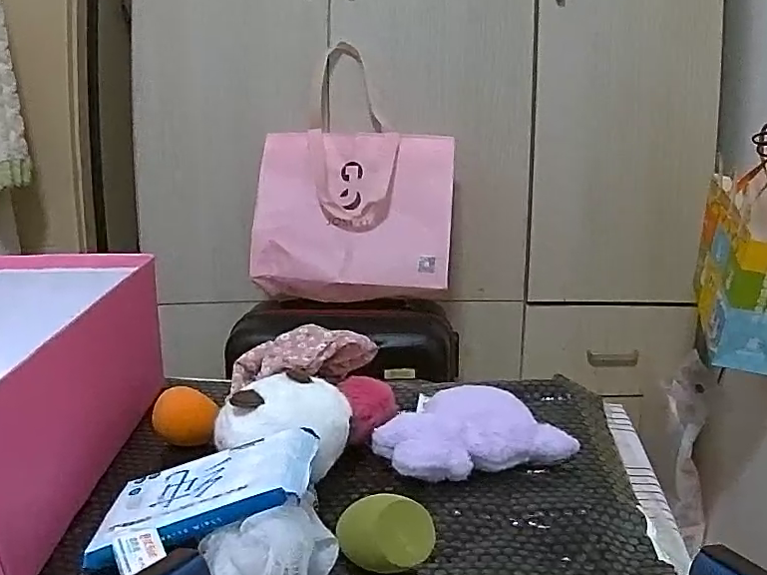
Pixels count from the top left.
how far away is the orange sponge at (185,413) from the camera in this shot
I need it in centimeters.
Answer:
47 cm
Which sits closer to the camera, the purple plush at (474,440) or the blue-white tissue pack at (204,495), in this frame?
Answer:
The blue-white tissue pack
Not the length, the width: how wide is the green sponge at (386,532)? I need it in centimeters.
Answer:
5 cm
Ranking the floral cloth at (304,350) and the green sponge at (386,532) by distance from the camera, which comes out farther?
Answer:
The floral cloth
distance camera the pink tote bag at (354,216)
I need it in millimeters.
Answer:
1134 mm
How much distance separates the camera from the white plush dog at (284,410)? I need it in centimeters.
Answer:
42 cm
